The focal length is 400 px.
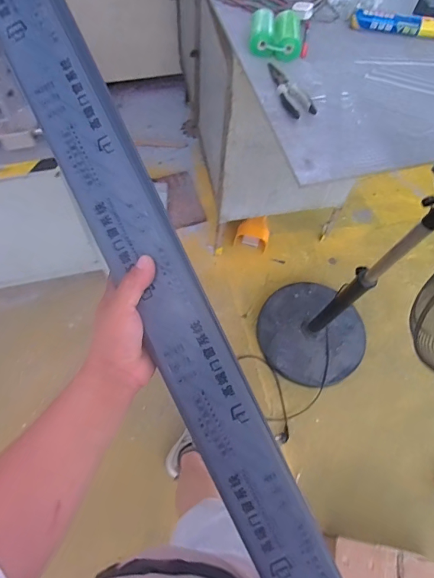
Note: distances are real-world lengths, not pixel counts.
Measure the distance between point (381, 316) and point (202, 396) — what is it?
146.8 cm

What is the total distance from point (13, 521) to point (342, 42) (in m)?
1.094

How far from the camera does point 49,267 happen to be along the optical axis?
5.060 feet

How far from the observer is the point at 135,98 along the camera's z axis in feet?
6.944

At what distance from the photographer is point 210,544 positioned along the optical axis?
2.136 ft

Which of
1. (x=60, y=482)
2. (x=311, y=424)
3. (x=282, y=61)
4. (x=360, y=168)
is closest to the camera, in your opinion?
(x=60, y=482)

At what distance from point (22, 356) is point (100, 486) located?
0.545 metres

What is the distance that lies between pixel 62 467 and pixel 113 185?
10.71 inches

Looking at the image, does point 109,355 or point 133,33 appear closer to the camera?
point 109,355

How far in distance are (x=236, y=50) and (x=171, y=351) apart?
83.0 centimetres

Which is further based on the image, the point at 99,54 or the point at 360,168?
the point at 99,54

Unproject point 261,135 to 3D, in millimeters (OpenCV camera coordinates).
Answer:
(129, -452, 1145)

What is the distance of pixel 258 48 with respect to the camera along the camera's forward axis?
2.858 ft

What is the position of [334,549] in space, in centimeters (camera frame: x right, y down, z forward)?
(33.6, 73.9, 116.3)

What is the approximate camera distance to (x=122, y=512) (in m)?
1.354

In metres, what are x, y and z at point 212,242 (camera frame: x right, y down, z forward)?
(-0.019, -0.207, 1.728)

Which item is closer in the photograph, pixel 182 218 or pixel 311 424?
pixel 311 424

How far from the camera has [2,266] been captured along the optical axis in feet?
4.970

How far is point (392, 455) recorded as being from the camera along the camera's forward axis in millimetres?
1404

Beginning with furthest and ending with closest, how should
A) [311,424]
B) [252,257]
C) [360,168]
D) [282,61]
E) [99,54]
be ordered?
[99,54]
[252,257]
[311,424]
[282,61]
[360,168]

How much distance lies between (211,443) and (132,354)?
4.82 inches

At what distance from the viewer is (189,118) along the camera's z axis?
2.075 meters

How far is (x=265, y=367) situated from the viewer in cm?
155.1
